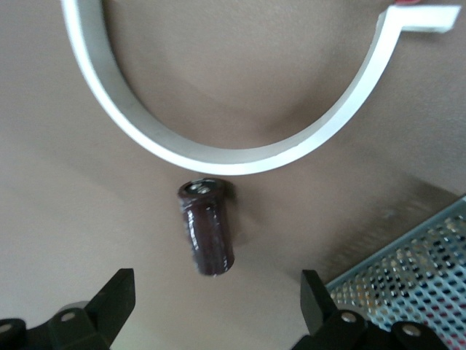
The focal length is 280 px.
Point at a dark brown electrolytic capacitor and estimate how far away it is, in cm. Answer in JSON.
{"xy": [201, 197], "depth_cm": 17.6}
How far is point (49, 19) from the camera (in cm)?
17.3
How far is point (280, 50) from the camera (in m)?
0.150
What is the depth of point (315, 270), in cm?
20.2
